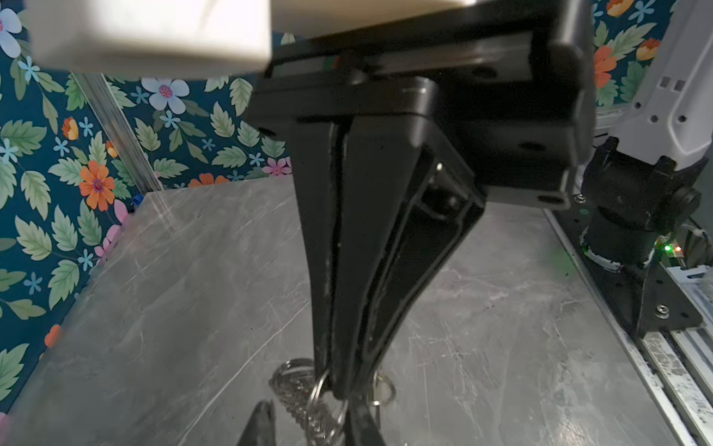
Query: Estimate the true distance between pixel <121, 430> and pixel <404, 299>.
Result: approx 44 cm
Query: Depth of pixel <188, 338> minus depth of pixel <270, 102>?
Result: Close to 35 cm.
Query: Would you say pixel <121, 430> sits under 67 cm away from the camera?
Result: Yes.
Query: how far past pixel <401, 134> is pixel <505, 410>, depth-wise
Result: Something like 29 cm.
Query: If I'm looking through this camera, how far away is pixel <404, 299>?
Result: It's 13 cm away.
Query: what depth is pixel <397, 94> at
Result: Its depth is about 9 cm.
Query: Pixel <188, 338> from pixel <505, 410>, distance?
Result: ~38 cm
